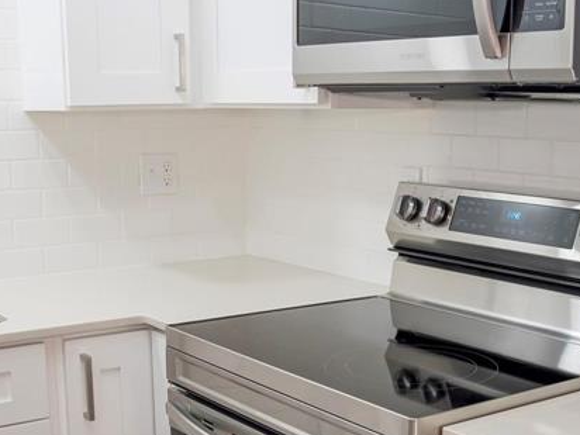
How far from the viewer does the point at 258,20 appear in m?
2.33

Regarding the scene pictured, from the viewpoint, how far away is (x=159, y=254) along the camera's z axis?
115 inches

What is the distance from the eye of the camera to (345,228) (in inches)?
104

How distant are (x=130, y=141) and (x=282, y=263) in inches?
21.2

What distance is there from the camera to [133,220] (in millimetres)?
2859

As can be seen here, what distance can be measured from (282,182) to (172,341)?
0.92 meters

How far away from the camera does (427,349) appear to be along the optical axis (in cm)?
186

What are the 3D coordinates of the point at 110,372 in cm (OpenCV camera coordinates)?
(-39, 34, 224)

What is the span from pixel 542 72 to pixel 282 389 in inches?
26.9

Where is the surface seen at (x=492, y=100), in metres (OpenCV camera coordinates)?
(0.44, -0.25, 2.15)

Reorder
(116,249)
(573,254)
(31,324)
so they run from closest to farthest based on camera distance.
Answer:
(573,254), (31,324), (116,249)

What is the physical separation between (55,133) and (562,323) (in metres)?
1.49

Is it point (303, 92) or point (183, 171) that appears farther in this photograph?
point (183, 171)

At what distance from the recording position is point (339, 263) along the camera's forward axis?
2.67 meters

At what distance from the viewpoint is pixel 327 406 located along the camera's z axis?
62.7 inches

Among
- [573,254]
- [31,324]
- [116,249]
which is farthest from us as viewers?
[116,249]

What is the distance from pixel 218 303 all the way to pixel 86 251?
60 centimetres

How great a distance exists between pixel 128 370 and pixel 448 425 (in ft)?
3.32

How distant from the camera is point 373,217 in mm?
2540

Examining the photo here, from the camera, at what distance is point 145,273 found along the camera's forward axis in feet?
9.06

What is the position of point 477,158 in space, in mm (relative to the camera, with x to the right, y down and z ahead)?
(421, -132, 2219)

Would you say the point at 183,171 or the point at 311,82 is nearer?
the point at 311,82

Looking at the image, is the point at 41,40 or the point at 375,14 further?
the point at 41,40
